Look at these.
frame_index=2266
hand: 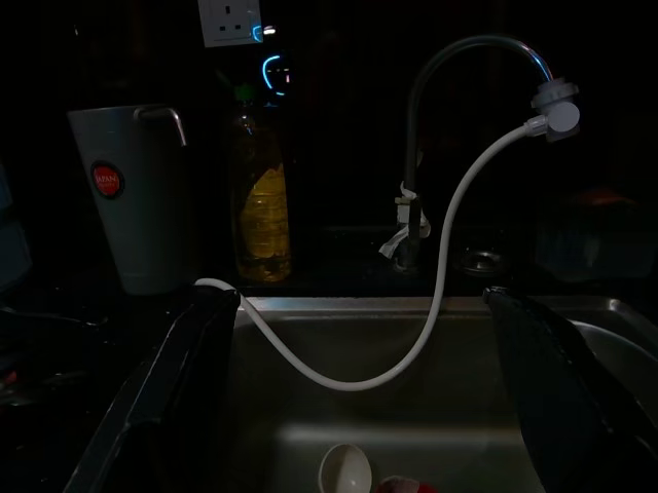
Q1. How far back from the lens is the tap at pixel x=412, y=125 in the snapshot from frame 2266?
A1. roughly 19.6 inches

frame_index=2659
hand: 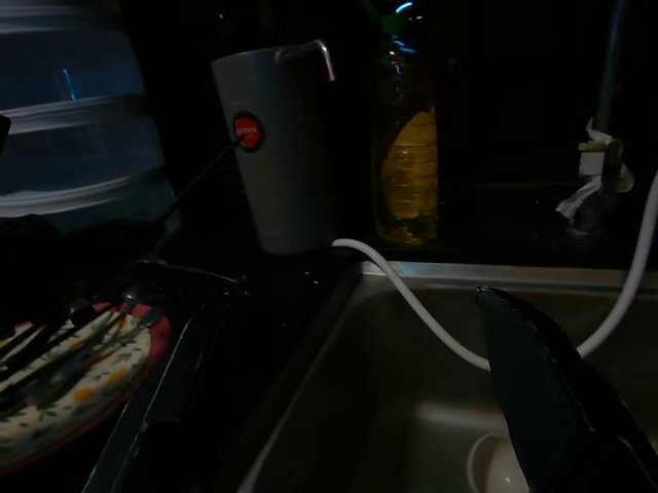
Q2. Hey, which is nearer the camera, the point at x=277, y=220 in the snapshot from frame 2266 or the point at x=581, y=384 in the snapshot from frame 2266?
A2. the point at x=581, y=384 in the snapshot from frame 2266

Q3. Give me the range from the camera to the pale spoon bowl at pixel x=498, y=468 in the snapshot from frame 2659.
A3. roughly 16.8 inches

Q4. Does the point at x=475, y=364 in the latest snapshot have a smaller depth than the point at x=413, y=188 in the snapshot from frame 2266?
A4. yes

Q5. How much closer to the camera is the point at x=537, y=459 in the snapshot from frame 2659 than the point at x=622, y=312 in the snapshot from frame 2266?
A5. 16.2 inches

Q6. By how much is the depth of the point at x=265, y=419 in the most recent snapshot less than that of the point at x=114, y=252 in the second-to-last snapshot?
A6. 8.8 inches

